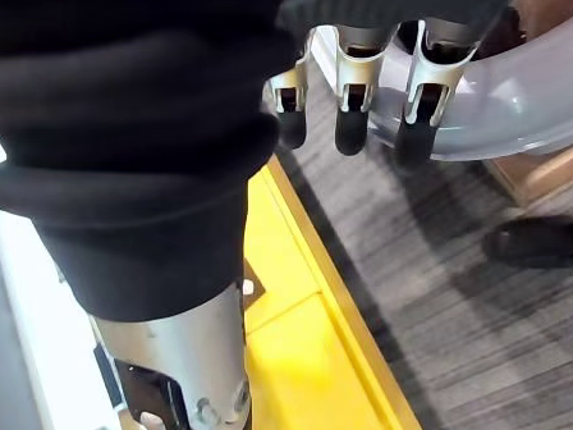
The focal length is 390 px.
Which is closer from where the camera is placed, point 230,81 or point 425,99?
point 230,81

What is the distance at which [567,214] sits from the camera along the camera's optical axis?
1.673 ft

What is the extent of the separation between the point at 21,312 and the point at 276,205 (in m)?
0.825

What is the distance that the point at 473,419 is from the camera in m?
0.554

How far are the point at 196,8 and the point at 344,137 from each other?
13.1 cm

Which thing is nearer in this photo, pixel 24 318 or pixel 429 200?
pixel 429 200

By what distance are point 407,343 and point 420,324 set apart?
1.51 inches

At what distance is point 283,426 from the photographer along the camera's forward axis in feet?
1.478

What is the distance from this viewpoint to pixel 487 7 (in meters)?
0.078

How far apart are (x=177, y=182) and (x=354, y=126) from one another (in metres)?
0.129

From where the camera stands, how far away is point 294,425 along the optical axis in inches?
17.46

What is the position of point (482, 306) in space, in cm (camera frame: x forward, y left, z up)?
(55.6, -28.7, -13.4)

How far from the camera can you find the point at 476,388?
0.557 m

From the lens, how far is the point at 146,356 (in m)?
0.062

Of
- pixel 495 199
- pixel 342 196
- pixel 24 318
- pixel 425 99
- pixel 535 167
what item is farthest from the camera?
pixel 24 318

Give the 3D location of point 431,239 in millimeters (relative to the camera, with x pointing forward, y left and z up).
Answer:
(608, -231, -40)

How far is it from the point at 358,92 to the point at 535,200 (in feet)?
1.605

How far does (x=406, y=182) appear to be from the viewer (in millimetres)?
636

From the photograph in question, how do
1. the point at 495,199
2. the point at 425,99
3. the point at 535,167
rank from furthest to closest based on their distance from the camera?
the point at 495,199 → the point at 535,167 → the point at 425,99

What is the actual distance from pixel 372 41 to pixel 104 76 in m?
0.102

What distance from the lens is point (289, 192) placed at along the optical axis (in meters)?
0.554

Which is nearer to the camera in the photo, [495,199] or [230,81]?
[230,81]

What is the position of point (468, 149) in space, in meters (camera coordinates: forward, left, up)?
(0.151, -0.071, 0.026)
